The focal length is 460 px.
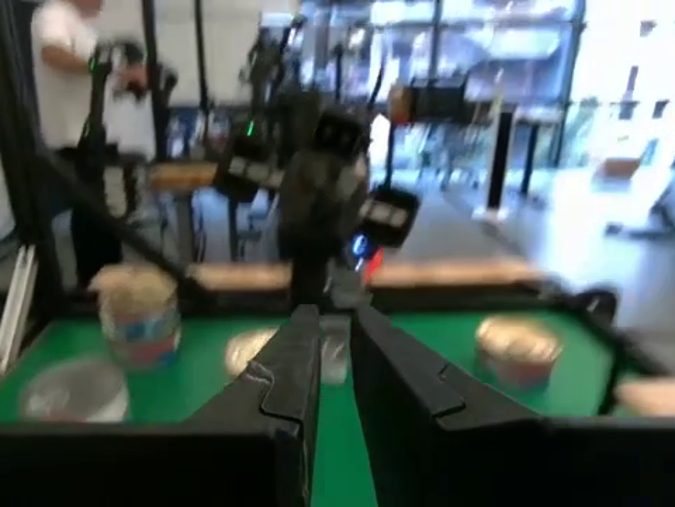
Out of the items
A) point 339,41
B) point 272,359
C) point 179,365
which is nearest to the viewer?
point 272,359

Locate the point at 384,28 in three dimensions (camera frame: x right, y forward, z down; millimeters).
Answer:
(340, 3379, -1646)

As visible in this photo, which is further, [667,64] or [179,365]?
[667,64]

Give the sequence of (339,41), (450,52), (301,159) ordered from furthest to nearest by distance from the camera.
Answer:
(450,52) → (339,41) → (301,159)

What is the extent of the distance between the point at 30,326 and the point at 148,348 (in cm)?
19.3

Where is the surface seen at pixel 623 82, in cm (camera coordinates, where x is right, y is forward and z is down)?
(217.6, 365.0, -130.5)

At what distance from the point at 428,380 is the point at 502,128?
383.5 centimetres

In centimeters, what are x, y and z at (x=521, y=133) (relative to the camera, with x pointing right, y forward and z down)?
(144.8, 375.0, -95.5)

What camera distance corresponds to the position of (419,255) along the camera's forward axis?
287.5cm

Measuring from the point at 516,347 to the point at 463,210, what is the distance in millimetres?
3458

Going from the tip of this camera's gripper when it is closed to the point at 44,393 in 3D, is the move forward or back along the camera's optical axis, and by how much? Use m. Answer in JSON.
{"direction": "forward", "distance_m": 0.238}

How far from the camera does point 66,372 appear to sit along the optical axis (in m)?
0.370

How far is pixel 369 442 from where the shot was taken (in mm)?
92

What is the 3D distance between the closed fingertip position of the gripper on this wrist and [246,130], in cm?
31.5

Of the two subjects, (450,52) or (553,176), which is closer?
(450,52)

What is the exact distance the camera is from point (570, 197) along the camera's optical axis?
3959 millimetres

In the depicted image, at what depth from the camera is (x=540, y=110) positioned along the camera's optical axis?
3710mm

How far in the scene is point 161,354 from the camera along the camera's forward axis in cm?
49.1

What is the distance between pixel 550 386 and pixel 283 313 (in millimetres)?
314

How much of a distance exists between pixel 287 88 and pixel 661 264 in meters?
3.217

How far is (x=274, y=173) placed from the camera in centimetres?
39.7

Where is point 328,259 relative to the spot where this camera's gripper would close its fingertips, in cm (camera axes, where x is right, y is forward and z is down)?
(-1.1, 32.3, -1.2)

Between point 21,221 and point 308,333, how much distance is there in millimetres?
595

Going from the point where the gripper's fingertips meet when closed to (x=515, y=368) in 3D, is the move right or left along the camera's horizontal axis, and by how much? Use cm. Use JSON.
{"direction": "right", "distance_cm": 17.8}

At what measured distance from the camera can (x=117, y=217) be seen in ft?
1.827

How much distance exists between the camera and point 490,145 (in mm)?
3640
